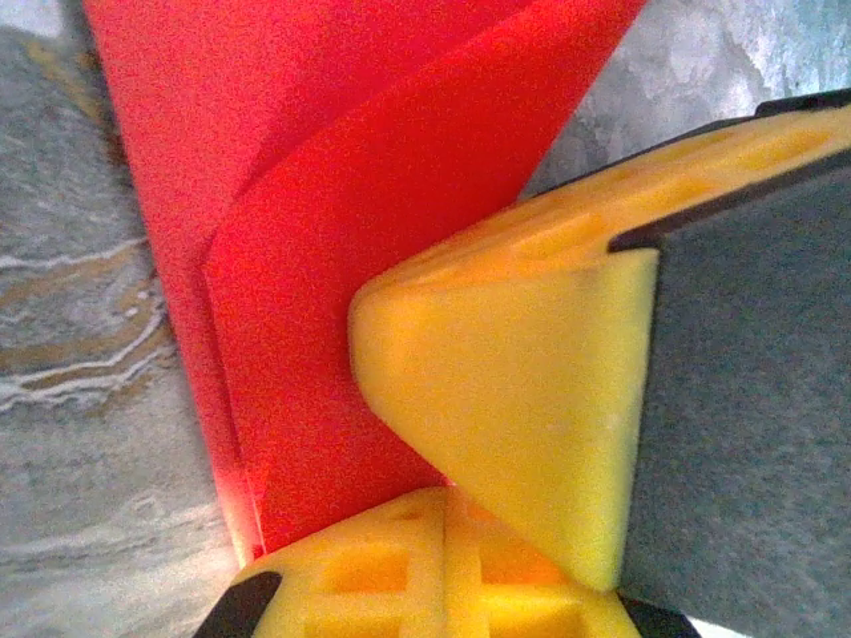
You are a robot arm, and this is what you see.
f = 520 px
Operator: Should the gripper go up or down in the onboard camera view so it's aimed squarely at the red paper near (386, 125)? Answer in a sentence.
Robot: It has to go up to point at the red paper.
